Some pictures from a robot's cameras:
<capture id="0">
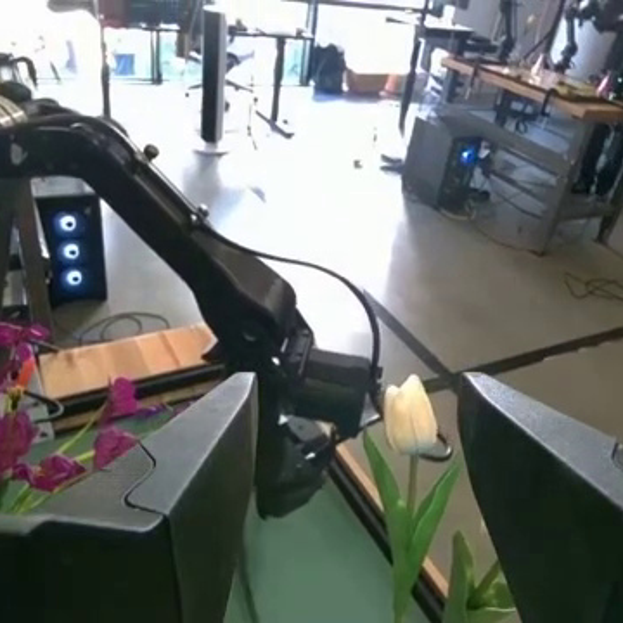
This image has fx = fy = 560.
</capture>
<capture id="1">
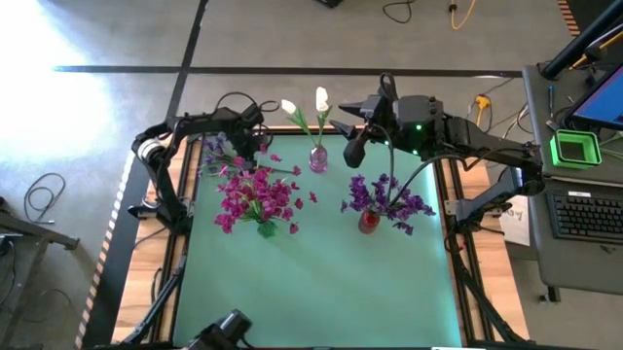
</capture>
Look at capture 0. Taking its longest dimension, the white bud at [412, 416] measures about 4 centimetres.
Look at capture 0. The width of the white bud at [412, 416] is 3 centimetres.
